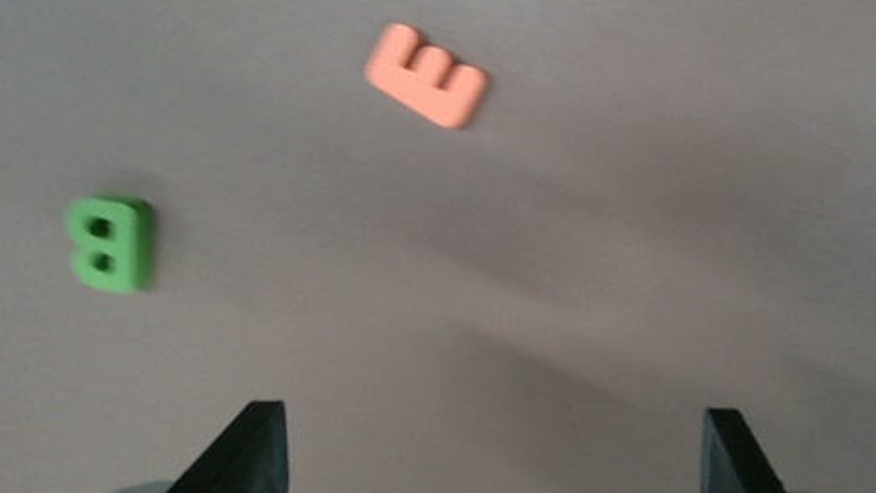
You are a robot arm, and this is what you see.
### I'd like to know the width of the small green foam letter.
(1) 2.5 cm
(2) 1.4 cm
1

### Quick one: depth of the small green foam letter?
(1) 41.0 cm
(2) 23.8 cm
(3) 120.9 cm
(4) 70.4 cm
2

